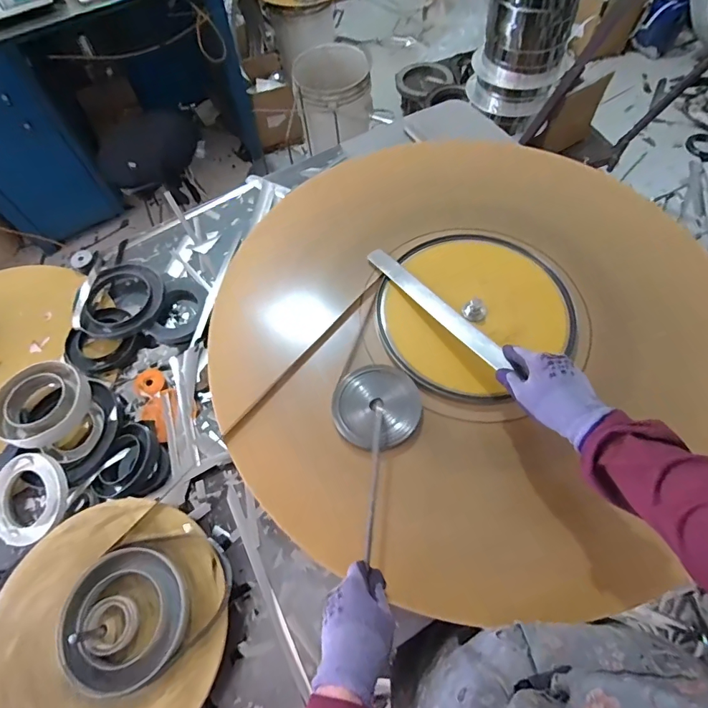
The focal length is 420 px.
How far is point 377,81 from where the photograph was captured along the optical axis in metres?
2.278

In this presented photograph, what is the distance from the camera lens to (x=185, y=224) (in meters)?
0.859

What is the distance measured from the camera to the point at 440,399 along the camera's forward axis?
60.0cm

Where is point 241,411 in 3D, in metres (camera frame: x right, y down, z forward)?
(-0.166, 0.085, 0.628)

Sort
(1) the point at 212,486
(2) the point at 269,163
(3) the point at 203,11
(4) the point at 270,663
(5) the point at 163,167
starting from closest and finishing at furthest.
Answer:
(4) the point at 270,663 < (1) the point at 212,486 < (5) the point at 163,167 < (3) the point at 203,11 < (2) the point at 269,163

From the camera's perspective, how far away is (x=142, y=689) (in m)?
0.473

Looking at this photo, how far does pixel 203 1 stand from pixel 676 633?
2397mm

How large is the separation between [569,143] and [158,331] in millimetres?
1712

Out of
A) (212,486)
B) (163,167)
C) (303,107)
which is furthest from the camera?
(303,107)

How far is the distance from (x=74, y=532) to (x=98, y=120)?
2.152m

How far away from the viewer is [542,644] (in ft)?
1.381

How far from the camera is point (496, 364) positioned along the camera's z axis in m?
0.573

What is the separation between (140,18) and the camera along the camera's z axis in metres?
1.497

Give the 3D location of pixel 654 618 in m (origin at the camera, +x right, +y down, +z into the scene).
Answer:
(0.801, 0.704, 1.131)

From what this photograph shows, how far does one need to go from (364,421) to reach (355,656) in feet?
0.907

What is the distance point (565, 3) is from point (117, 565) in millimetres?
1674

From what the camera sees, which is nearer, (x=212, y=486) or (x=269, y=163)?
(x=212, y=486)

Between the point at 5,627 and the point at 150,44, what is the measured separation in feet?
6.077

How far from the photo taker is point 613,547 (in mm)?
583

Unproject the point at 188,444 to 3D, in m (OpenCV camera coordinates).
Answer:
(-0.252, 0.138, 0.647)

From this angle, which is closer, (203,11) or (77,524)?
(77,524)

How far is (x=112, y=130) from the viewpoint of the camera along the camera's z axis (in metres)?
2.050

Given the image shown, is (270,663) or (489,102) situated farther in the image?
(489,102)
